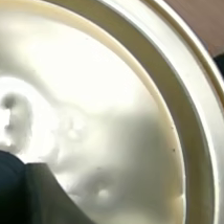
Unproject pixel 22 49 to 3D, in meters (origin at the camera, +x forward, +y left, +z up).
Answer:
(0.162, 0.036, 0.025)

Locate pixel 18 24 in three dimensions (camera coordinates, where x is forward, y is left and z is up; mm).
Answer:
(163, 38, 36)

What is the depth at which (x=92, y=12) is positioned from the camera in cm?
16.7

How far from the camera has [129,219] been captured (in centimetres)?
16.0

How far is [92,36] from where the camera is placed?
16.9 cm

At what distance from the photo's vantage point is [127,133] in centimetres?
16.6

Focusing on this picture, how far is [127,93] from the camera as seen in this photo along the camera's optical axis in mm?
168

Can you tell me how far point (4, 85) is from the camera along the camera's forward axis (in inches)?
6.24

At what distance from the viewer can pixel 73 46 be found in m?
0.167

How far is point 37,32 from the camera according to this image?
164mm

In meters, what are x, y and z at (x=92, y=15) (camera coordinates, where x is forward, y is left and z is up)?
(0.168, 0.008, 0.040)

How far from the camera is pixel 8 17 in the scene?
163 millimetres
